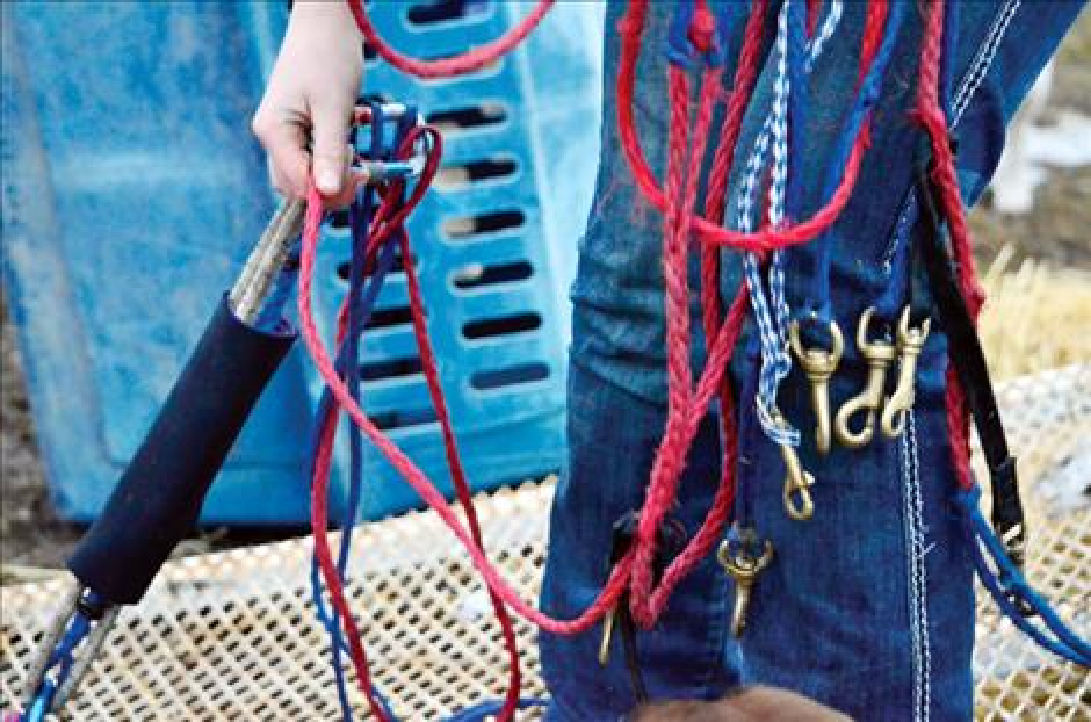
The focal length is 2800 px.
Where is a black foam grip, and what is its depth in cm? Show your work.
Pixel: (177, 458)
Edges: (98, 593), (254, 330)
Size in the image = sqrt((254 - 98)^2 + (593 - 330)^2) = 306 px
Physical size: about 19.7 cm
Depth = focal length * physical size / size in the image = 2800 * 19.7 / 306 = 180.3 cm
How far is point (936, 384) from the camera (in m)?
1.62
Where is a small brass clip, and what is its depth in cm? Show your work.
Pixel: (869, 391)
Edges: (853, 446), (873, 309)
Size in the image = sqrt((873 - 853)^2 + (446 - 309)^2) = 138 px
Physical size: about 7.7 cm
Depth = focal length * physical size / size in the image = 2800 * 7.7 / 138 = 156.2 cm
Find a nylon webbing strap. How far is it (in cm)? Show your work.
Pixel: (973, 379)
Edges: (922, 170), (1020, 565)
Size in the image = sqrt((1020 - 922)^2 + (565 - 170)^2) = 407 px
Physical size: about 23.4 cm
Depth = focal length * physical size / size in the image = 2800 * 23.4 / 407 = 161.0 cm
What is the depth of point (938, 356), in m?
1.62
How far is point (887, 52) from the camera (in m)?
1.48
